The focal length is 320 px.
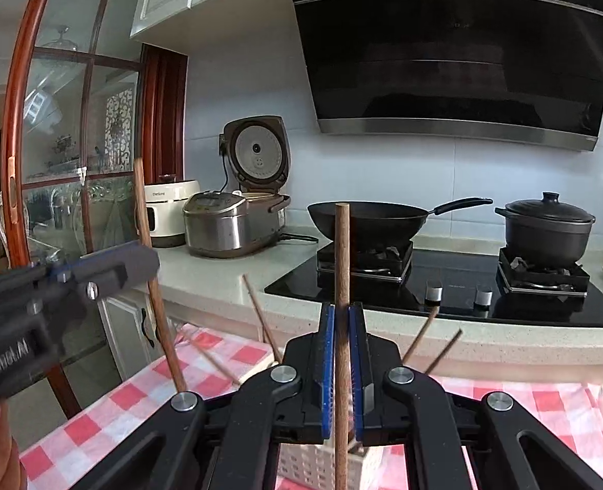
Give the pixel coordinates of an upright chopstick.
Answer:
[342, 254]

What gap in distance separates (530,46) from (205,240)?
1063 mm

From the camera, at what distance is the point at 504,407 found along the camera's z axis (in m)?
0.059

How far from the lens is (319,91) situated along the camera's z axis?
0.888m

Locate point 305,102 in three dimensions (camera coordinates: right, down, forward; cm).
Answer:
(0.6, -52.2, 108.0)

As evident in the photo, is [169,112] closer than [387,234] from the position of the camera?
No

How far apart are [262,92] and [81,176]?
81.6cm

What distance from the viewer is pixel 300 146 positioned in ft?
3.711

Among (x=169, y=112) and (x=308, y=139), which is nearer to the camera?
(x=308, y=139)

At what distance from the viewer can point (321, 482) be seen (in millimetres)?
281

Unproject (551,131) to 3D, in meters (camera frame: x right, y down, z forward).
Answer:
(0.715, -0.329, 0.662)

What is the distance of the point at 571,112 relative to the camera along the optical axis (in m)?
0.588

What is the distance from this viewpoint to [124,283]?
125mm

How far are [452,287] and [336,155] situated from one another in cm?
63.8

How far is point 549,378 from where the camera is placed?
1.293 ft

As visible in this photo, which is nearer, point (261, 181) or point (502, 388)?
point (502, 388)

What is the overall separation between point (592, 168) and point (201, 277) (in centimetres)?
125.8

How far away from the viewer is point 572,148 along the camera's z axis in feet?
2.144
